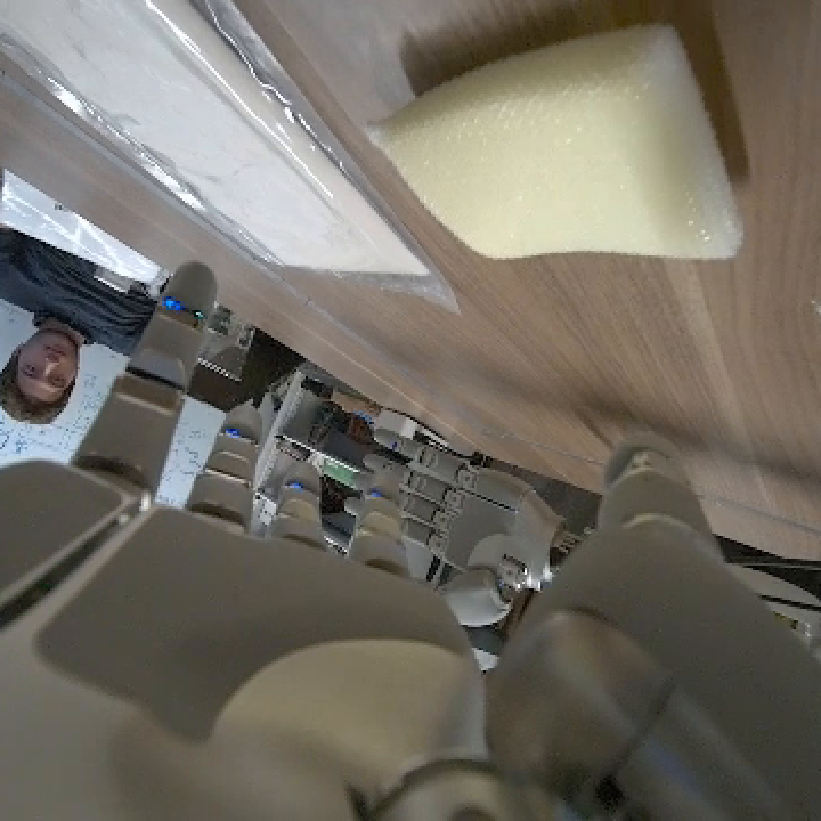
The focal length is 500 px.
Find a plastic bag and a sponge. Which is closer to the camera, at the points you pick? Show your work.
Plastic bag: at (190, 115), depth ≈ 25.1 cm
Sponge: at (578, 151), depth ≈ 13.8 cm
Compare the depths: 13.8 < 25.1
Closer to the camera: sponge
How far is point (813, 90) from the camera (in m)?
0.123
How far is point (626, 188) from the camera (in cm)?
14.2
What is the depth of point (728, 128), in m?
0.141
